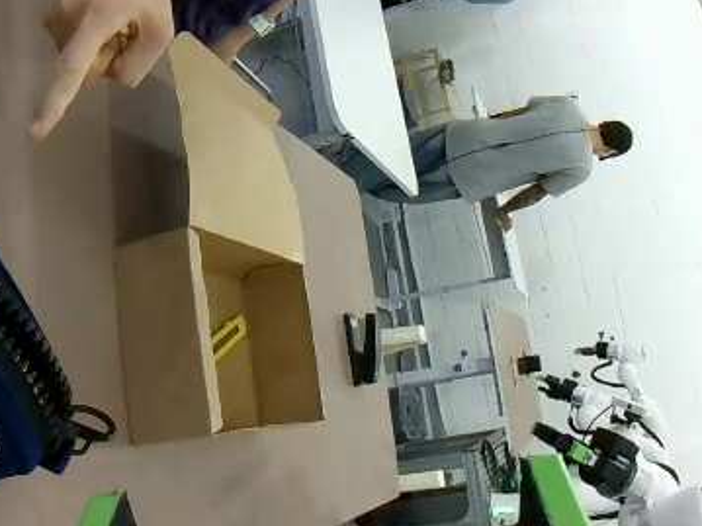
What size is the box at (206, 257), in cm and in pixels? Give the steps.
Real size: about 41.2 cm
Edges: (181, 36), (227, 430)
Apparent size = sqrt((227 - 181)^2 + (430 - 36)^2) = 397 px
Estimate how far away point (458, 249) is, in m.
4.230
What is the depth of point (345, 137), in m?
1.446
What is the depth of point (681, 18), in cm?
392.4
